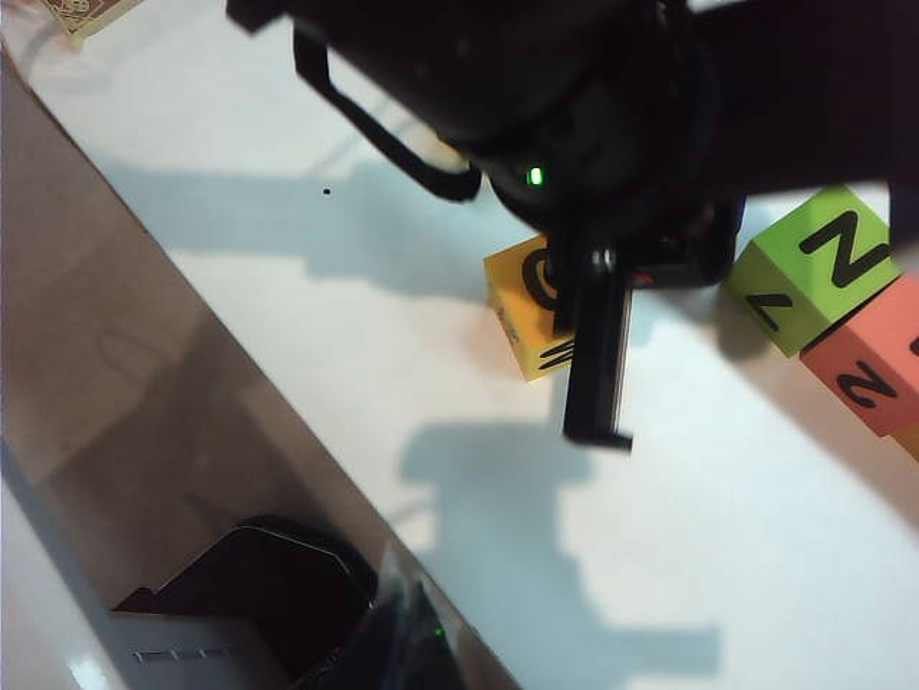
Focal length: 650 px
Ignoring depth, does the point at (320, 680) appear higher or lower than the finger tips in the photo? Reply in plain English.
In the photo, the point at (320, 680) appears lower than the finger tips.
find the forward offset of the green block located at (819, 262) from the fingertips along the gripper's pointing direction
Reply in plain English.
199 mm in the pointing direction.
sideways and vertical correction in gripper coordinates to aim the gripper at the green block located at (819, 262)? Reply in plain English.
It's 155 mm right and 36 mm down.
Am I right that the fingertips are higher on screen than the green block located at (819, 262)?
No.
